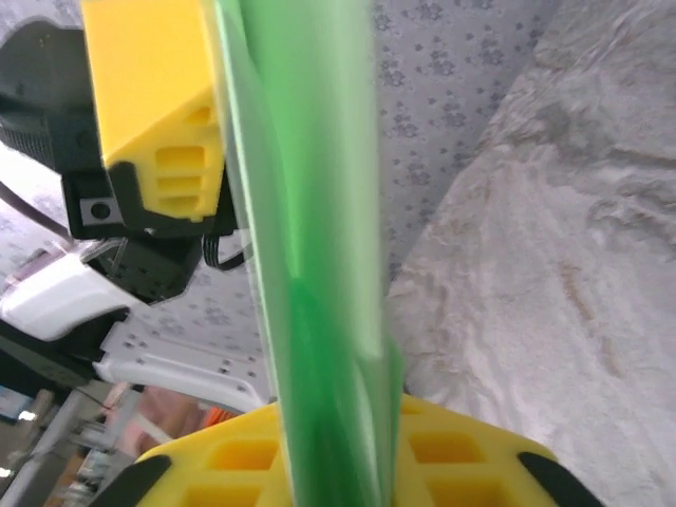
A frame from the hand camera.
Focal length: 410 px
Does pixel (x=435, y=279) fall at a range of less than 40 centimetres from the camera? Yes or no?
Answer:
No.
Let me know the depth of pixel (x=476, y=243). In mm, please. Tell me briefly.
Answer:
From the lens, pixel (x=476, y=243) is about 521 millimetres away.
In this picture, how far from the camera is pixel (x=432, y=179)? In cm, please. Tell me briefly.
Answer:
The camera is separated from pixel (x=432, y=179) by 73.6 centimetres.
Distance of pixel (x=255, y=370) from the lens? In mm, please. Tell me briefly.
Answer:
Looking through the camera, pixel (x=255, y=370) is about 451 millimetres away.
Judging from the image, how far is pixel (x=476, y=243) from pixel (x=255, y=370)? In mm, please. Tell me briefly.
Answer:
Pixel (x=476, y=243) and pixel (x=255, y=370) are 309 millimetres apart.
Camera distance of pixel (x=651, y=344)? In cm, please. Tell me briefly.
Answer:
From the lens, pixel (x=651, y=344) is about 27.4 centimetres away.
